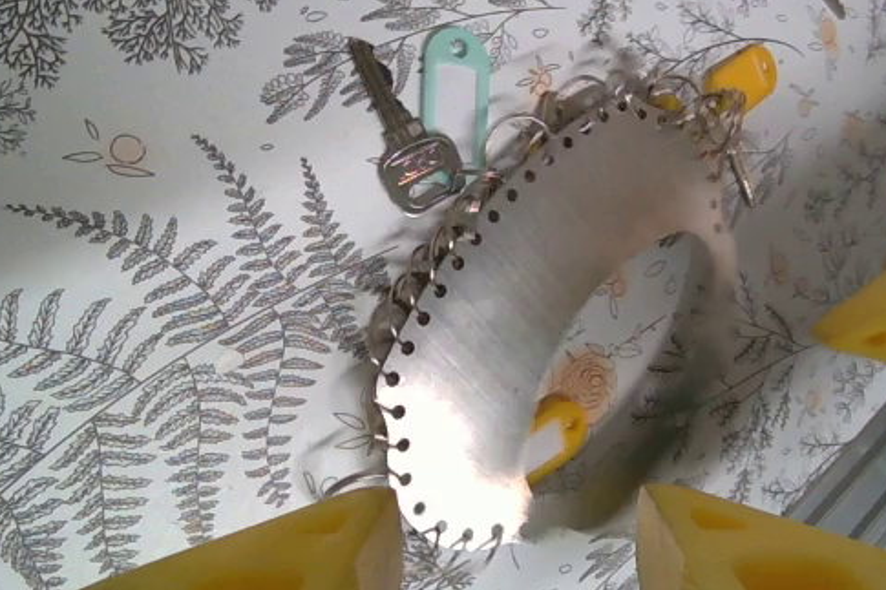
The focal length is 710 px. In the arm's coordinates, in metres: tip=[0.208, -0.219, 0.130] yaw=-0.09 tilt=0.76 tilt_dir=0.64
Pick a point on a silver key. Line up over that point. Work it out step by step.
Silver key: at (421, 168)
Going straight down, the gripper lands at: (265, 396)
Error right in the picture ≈ 0.045 m
Error up in the picture ≈ 0.064 m
Picture right, in the arm's axes = (cos(yaw), sin(yaw)) = (cos(-0.09), sin(-0.09)) = (0.996, -0.090)
Picture up, in the arm's axes = (-sin(yaw), cos(yaw)) = (0.090, 0.996)
Move = error right × picture right + error up × picture up = 0.045 × (0.996, -0.090) + 0.064 × (0.090, 0.996) = (0.051, 0.060) m
New position = tip + move = (0.208, -0.219) + (0.051, 0.060) = (0.259, -0.159) m
Distance to move = √(0.051² + 0.060²) = 0.079 m
Lined up already (within 0.02 m)? 0.079 ≥ 0.02, so no
